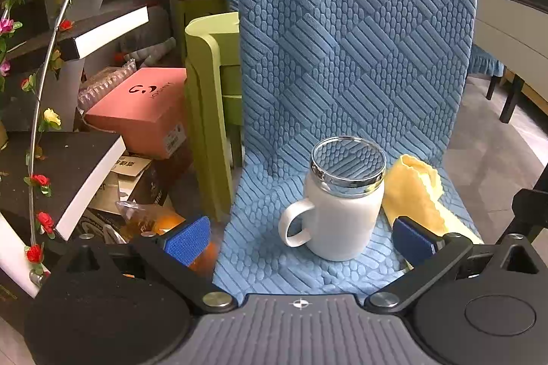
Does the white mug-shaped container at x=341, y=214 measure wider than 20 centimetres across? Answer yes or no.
no
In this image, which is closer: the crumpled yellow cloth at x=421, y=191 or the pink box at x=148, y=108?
the crumpled yellow cloth
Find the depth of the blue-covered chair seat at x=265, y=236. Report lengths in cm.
approx. 34.5 centimetres
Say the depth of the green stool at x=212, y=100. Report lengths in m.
approx. 0.536 metres
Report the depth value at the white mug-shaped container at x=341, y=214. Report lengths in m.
approx. 0.269 metres
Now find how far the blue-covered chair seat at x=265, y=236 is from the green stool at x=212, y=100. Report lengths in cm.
approx. 30.9 centimetres
